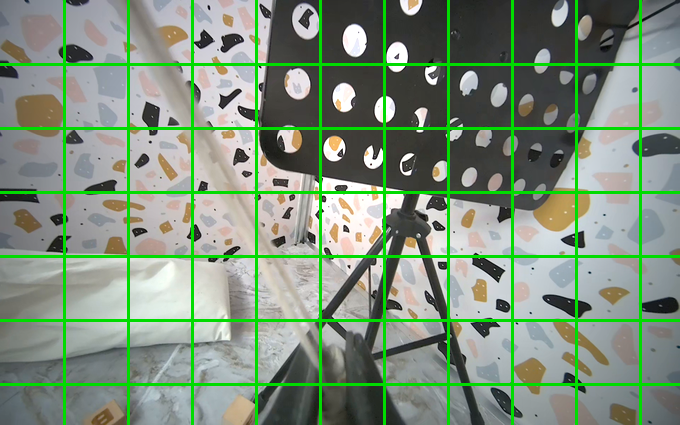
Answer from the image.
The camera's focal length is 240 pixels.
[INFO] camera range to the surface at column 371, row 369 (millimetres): 72
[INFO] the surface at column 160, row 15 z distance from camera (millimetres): 449
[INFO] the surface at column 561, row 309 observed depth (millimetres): 356
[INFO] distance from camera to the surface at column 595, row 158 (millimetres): 318
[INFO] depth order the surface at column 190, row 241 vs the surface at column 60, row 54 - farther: surface at column 190, row 241
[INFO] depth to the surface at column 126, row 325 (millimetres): 357
